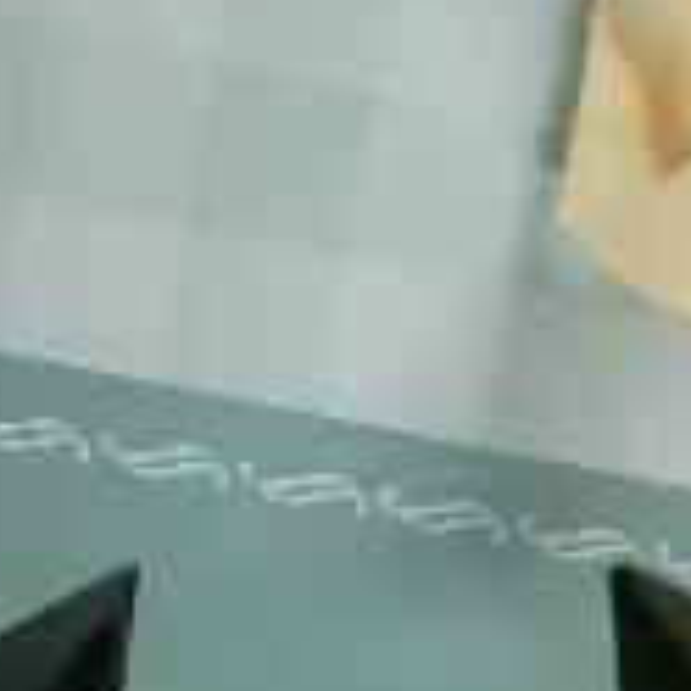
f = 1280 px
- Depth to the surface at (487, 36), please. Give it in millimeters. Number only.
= 308
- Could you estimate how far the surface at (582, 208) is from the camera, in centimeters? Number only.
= 31.4
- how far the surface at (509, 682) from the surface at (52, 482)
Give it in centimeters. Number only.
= 12.9
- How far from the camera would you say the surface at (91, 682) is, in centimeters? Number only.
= 17.2
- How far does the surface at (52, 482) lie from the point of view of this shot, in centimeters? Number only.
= 32.4
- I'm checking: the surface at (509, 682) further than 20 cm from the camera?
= yes
